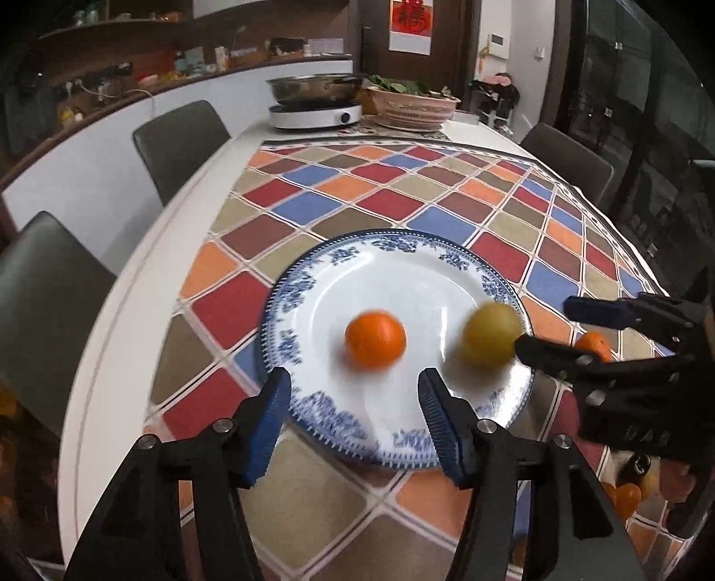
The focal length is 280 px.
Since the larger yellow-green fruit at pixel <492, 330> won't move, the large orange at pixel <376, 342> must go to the right in the image to meet it.
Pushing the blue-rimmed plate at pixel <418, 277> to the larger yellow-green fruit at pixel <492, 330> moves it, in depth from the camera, closer
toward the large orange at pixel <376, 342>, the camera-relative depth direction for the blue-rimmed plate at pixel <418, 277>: closer
